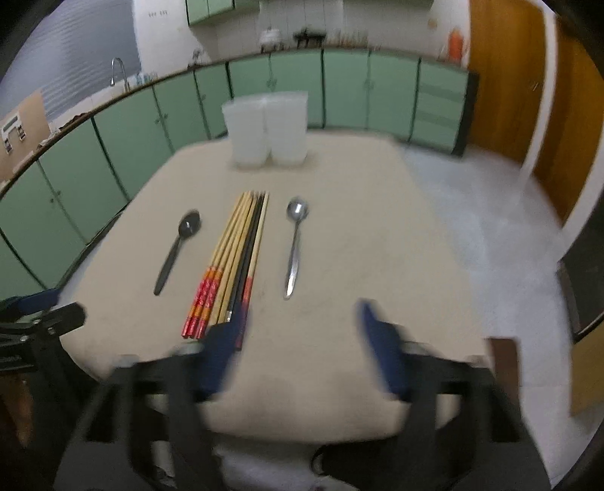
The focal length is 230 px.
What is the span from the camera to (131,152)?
1141 millimetres

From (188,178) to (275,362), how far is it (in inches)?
15.79

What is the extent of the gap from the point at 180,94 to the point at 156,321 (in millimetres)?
1850

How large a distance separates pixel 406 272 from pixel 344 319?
9.1cm

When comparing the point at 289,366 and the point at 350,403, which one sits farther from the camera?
the point at 289,366

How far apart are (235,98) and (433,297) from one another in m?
2.380

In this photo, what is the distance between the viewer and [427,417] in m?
0.043

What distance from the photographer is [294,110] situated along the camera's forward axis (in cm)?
33.7

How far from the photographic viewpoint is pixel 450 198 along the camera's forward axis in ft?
3.791

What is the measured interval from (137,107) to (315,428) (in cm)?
178.3

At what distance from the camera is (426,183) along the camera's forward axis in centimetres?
126.1

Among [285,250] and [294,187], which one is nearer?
[285,250]

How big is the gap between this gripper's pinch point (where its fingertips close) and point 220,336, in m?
0.057

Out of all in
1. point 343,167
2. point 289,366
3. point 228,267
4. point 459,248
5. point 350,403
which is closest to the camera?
point 350,403

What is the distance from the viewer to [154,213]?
0.351m

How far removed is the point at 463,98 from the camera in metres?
1.124

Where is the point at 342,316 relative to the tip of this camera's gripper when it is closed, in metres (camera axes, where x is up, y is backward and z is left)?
(-0.029, -0.083, -0.036)

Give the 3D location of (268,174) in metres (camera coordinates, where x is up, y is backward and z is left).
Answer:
(0.131, -0.399, 0.061)

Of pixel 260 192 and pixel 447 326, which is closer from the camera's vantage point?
pixel 447 326

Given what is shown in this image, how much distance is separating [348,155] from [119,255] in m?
0.459

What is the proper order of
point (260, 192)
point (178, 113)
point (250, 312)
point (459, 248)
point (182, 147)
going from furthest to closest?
point (182, 147)
point (178, 113)
point (459, 248)
point (260, 192)
point (250, 312)

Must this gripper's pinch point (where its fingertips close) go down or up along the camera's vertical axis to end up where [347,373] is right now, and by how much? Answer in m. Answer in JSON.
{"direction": "down", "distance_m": 0.070}

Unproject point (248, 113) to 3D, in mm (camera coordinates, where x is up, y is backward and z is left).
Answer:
(232, -345, 95)

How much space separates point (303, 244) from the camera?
10.98 inches

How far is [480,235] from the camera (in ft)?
3.097

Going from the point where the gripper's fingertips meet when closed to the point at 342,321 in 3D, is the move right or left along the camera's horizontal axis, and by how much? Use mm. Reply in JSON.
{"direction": "right", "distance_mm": 36}

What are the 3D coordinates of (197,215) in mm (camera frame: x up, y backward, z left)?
(47, -307, 151)
